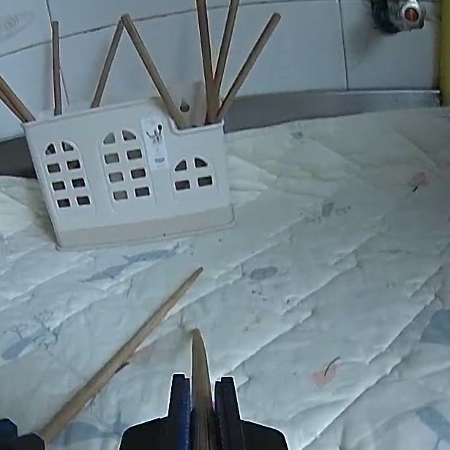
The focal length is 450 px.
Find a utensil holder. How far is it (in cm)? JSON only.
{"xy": [118, 173], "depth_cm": 41.9}
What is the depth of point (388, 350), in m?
0.265
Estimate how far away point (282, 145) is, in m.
0.474
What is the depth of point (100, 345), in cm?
31.9
